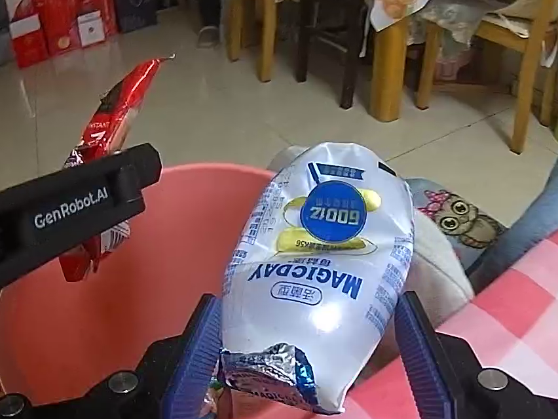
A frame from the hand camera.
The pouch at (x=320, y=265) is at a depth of 4.5 in.
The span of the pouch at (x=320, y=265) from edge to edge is 2.1 in.
